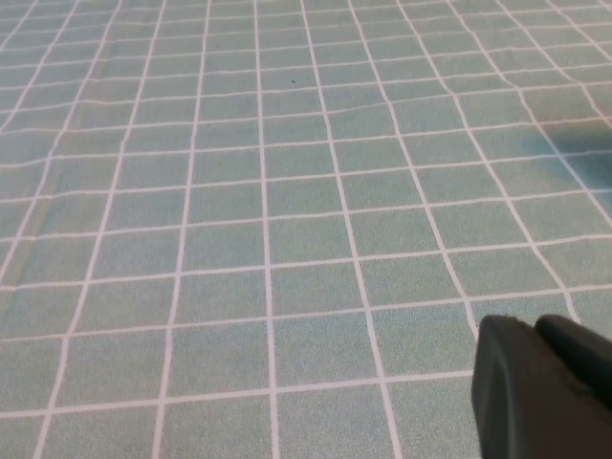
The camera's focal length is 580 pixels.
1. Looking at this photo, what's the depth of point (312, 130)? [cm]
40.6 cm
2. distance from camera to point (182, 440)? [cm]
23.3 cm
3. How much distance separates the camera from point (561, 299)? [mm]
277 mm
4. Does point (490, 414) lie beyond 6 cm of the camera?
yes
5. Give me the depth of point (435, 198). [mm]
341 mm
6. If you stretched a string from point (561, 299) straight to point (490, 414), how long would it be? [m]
0.205 m
